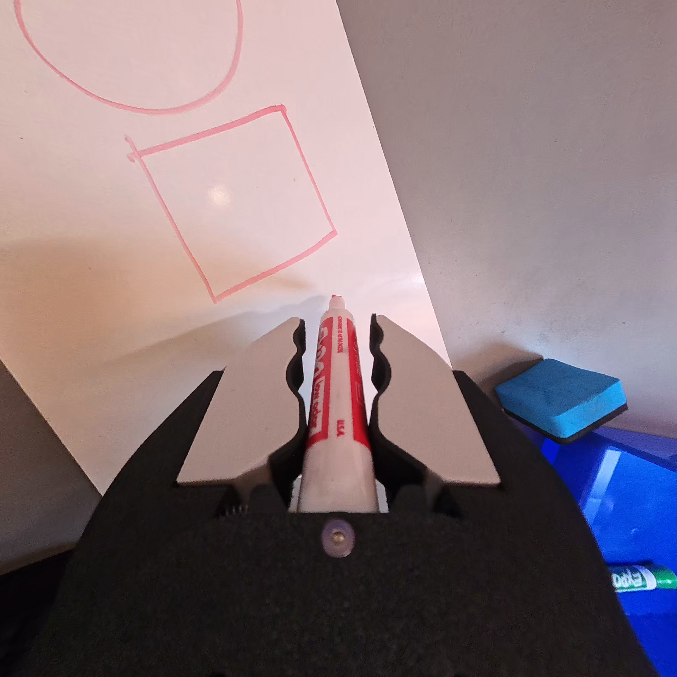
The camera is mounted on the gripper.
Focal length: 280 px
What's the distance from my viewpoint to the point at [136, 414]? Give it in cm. It's about 17 centimetres away.
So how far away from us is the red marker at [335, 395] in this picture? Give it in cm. Roughly 8 centimetres from the viewpoint.
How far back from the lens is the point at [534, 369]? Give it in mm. Close to 203 millimetres.
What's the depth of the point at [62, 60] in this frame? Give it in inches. Around 5 inches.
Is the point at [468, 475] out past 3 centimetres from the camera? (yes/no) Yes
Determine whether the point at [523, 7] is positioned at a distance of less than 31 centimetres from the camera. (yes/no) Yes
